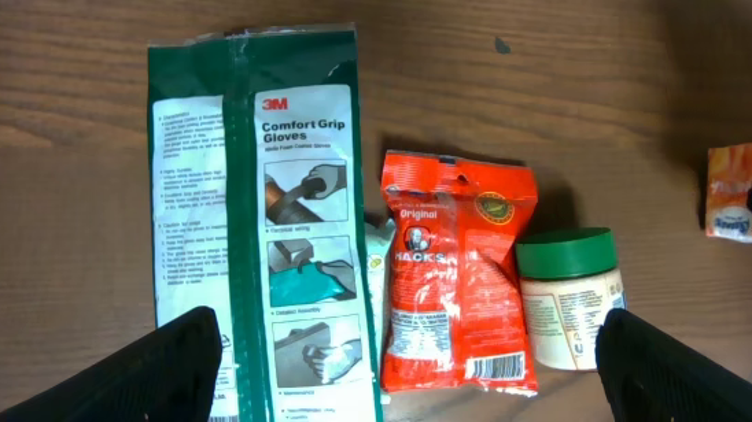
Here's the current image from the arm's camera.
### How far would the fingers have to move in a straight line to touch the jar located at column 568, row 262 in metres? Return JSON.
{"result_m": 0.214}

### How much must you move, and which ways, to put your fingers on the barcode located at column 504, row 366 in metres? Return JSON. Positive means right and up and forward.
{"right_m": 0.067, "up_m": -0.174, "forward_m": 0.141}

### lateral delta fingertips to the green glove pack located at column 254, row 92
(Unit: metres) Return JSON. Positive means right.
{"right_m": -0.095}

### How far left or right should I steer the arm to line up with the red snack bag located at column 461, row 202 in metres? Return JSON. Positive means right.
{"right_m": 0.038}

### Please report the distance between the lens and the green glove pack located at column 254, row 92. (Unit: metres) Return JSON.
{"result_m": 0.280}

